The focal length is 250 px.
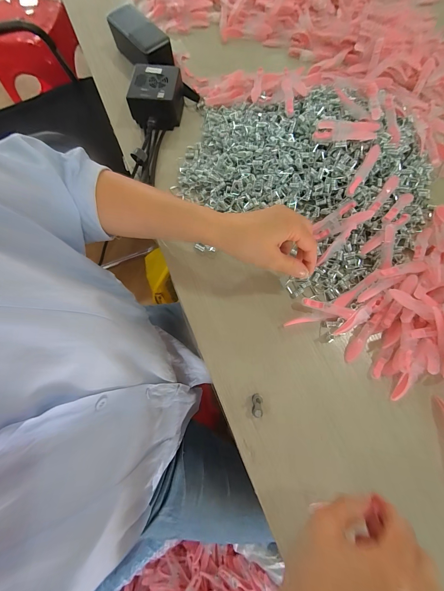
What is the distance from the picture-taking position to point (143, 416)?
265mm

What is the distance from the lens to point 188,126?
17.11 inches

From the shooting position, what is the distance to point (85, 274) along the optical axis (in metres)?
0.306

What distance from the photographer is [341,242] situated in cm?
33.4

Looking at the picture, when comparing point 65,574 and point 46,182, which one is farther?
point 46,182

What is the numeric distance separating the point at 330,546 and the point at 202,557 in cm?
58.3

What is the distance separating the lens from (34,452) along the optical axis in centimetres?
17.9

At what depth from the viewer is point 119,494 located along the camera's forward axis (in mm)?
199

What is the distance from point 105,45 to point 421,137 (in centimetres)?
60.4

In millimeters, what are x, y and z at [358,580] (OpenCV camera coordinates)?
(88, 184, 164)

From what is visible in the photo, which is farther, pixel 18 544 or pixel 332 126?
pixel 332 126

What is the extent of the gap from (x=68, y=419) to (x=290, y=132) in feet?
1.413

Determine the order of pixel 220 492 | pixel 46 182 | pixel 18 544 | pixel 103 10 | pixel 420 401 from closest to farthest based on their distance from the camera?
pixel 18 544 → pixel 46 182 → pixel 420 401 → pixel 220 492 → pixel 103 10

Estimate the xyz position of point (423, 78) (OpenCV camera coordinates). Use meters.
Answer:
(0.334, -0.358, 0.421)

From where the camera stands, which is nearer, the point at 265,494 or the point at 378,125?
the point at 265,494

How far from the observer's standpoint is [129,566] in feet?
1.730

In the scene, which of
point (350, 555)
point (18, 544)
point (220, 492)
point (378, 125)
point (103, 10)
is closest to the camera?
point (18, 544)

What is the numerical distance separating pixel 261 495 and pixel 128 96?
0.561 m

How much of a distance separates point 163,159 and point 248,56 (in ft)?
0.940

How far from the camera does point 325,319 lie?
0.320 metres

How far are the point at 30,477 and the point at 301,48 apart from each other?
70.8 cm

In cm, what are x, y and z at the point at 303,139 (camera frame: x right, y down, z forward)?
(11.6, -22.2, 36.2)

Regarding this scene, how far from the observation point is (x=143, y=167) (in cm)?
39.5
